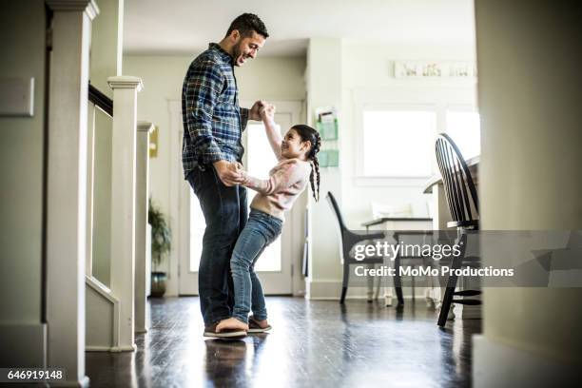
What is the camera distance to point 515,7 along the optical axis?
1467 millimetres

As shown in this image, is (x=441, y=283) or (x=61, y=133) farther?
(x=441, y=283)

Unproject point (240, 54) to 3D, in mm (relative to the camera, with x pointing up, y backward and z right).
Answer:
(581, -2732, -212)

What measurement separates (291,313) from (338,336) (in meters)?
1.37

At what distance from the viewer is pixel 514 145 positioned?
1.47 m

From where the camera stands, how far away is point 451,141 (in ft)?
9.66

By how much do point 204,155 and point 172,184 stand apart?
4.12m

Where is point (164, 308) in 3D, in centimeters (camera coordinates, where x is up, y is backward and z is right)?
(-81, -464, -90)

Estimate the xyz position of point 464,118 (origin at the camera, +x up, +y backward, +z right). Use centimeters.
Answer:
(75, -650, 172)

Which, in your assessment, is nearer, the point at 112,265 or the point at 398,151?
the point at 112,265

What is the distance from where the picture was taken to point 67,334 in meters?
1.55

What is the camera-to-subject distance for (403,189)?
6340mm

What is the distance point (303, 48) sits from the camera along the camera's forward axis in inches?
255

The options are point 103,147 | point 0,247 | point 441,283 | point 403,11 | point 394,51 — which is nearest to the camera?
point 0,247

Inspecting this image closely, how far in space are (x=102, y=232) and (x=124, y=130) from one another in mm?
815

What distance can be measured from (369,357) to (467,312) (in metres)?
1.60

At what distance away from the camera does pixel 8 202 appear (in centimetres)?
155

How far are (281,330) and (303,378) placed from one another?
1.25 m

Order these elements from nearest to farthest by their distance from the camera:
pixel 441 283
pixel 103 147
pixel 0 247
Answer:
pixel 0 247, pixel 103 147, pixel 441 283

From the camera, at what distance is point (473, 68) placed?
251 inches

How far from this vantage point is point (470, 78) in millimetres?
6453

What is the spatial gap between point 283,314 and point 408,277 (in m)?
1.98

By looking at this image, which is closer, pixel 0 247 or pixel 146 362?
pixel 0 247
